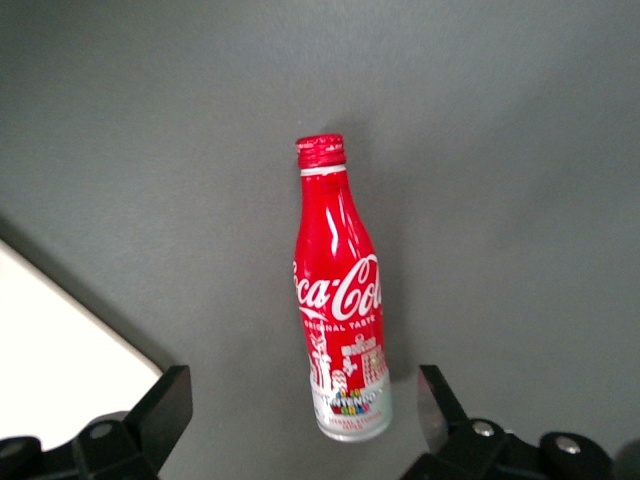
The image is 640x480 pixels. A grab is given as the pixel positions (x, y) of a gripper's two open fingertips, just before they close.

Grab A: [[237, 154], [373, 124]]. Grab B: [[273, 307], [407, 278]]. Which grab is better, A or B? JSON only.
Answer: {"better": "B", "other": "off_balance"}

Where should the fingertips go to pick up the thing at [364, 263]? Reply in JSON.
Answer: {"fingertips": [[280, 293], [396, 278]]}

